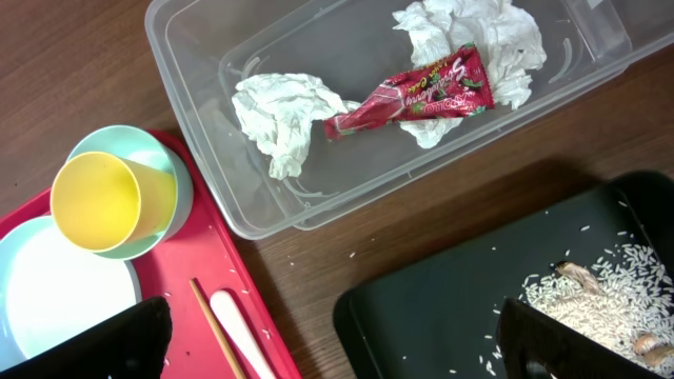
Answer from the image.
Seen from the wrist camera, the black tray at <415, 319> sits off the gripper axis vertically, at 15.8 centimeters down.
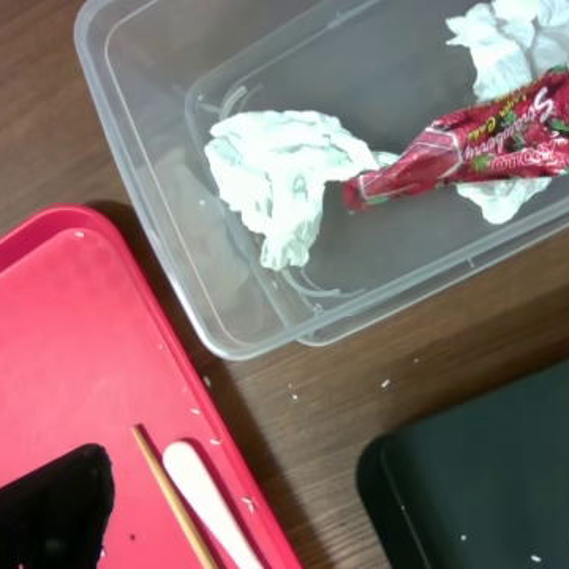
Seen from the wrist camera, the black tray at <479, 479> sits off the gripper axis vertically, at 15.7 centimeters down.
